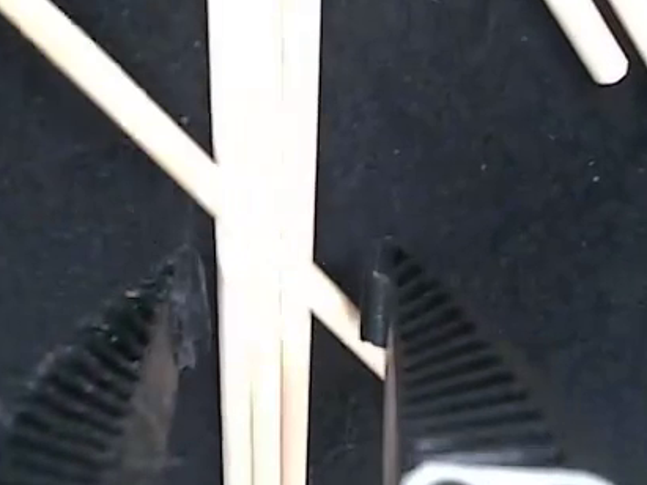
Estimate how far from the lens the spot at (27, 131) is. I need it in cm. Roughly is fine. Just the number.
11
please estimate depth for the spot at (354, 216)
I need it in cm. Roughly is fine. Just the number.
13
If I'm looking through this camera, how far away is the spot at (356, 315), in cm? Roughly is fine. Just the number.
14
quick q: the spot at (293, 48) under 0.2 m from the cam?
Yes
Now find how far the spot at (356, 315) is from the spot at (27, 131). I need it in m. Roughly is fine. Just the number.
0.07
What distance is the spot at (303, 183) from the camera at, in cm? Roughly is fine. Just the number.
12
